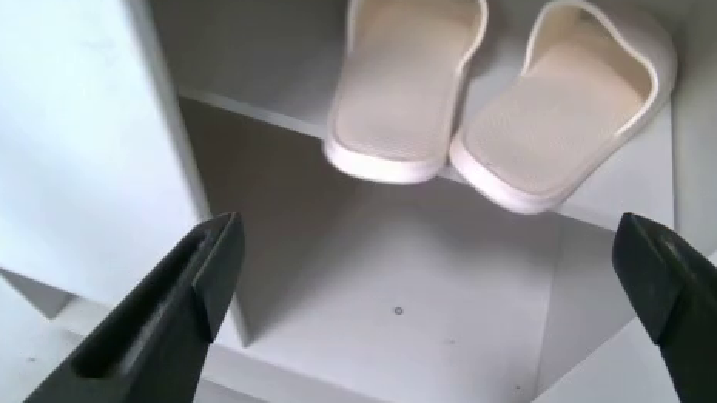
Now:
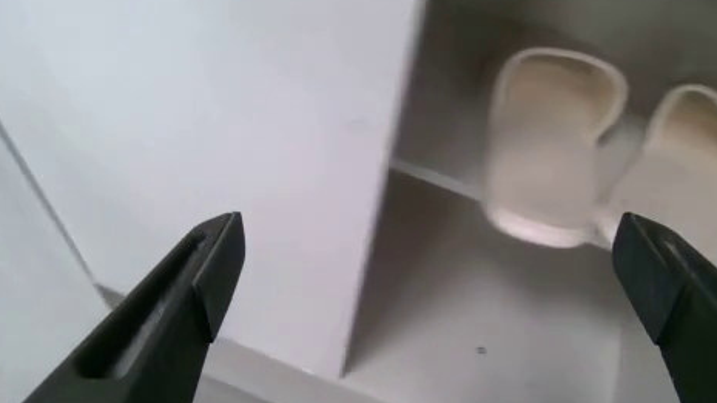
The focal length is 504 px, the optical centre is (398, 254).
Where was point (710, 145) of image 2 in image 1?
[594, 66]
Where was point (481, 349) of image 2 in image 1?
[399, 310]
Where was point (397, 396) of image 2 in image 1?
[311, 361]
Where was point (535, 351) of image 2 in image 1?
[461, 308]
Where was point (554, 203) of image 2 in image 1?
[405, 135]
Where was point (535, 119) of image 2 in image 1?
[395, 49]
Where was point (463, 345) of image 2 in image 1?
[384, 306]
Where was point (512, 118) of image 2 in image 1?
[369, 49]
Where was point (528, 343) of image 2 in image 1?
[453, 301]
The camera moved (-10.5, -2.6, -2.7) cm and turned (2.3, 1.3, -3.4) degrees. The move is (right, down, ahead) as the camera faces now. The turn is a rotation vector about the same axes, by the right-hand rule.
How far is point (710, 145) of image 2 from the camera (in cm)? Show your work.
In image 1: (594, 66)
Lens distortion: small
Without the rotation = (594, 66) rotated by (-2.3, -1.3, 3.4) degrees = (588, 101)
Disparity in x = 588 - 710 = -122 px
Pixels from centre = 588 - 398 = 190 px
Depth = (focal length · move right - pixels from centre · move ahead) / disparity = (504 · (-10.5) - 190 · (-2.7)) / (-122) = (-5292 - (-513)) / (-122) = -4779 / (-122) = 39.2 cm
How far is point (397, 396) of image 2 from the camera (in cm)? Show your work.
In image 1: (311, 361)
Lens distortion: small
Without the rotation = (311, 361) rotated by (-2.3, -1.3, 3.4) degrees = (291, 377)
Disparity in x = 291 - 397 = -106 px
Pixels from centre = 291 - 398 = -107 px
Depth = (focal length · move right - pixels from centre · move ahead) / disparity = (504 · (-10.5) - (-107) · (-2.7)) / (-106) = (-5292 - 288.9) / (-106) = -5580.9 / (-106) = 52.6 cm
